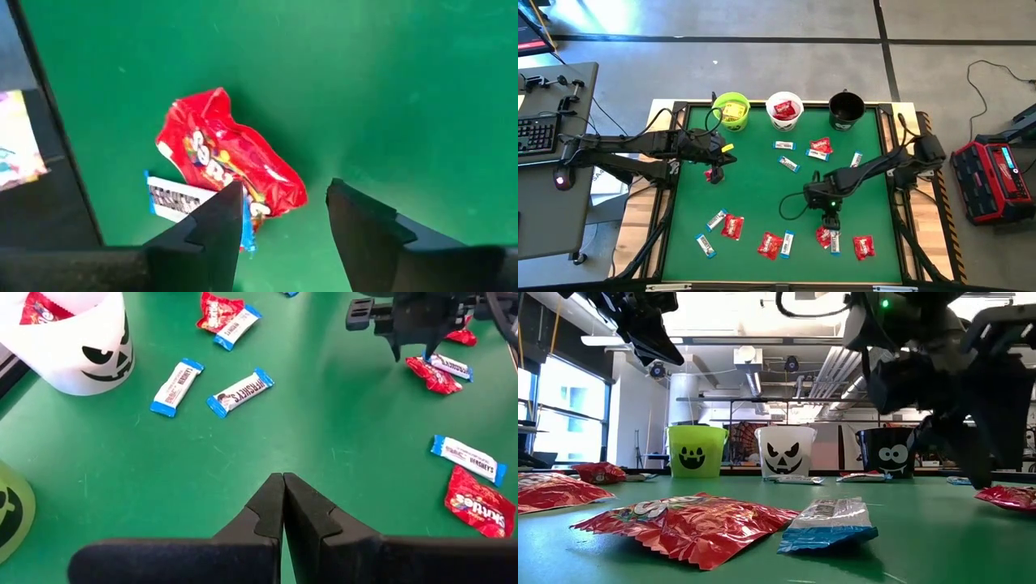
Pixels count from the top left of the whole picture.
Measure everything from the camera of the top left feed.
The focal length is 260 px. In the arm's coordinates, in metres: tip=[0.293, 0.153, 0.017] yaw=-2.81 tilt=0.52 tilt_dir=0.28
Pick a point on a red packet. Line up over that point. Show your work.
Red packet: pixel (231, 166)
Spot straight below the gripper: (294, 185)
Gap right in the image ≈ -0.030 m
Gap up in the image ≈ 0.005 m
Image right, in the arm's axes = (cos(yaw), sin(yaw)) = (cos(-2.81), sin(-2.81)) = (-0.946, -0.326)
Image up, in the arm's axes = (-sin(yaw), cos(yaw)) = (0.326, -0.946)
Move = gap right × image right + gap up × image up = -0.030 × (-0.946, -0.326) + 0.005 × (0.326, -0.946) = (0.030, 0.005) m
Goal = tip + move = (0.293, 0.153) + (0.030, 0.005) = (0.323, 0.158) m
Length of the move = √(0.030² + 0.005²) = 0.030 m
Lined up before moving (within 0.02 m)? 0.030 ≥ 0.02, so no
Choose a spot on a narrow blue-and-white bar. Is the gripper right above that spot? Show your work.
Narrow blue-and-white bar: pixel (175, 199)
Spot straight below the gripper: (294, 185)
Gap right in the image ≈ -0.082 m
Gap up in the image ≈ -0.032 m
Image right, in the arm's axes = (cos(yaw), sin(yaw)) = (cos(-2.81), sin(-2.81)) = (-0.946, -0.326)
Image up, in the arm's axes = (-sin(yaw), cos(yaw)) = (0.326, -0.946)
Move = gap right × image right + gap up × image up = -0.082 × (-0.946, -0.326) + (-0.032) × (0.326, -0.946) = (0.067, 0.057) m
Goal = tip + move = (0.293, 0.153) + (0.067, 0.057) = (0.360, 0.210) m
Length of the move = √(0.067² + 0.057²) = 0.088 m
Lined up (within 0.02 m)? 0.088 ≥ 0.02, so no
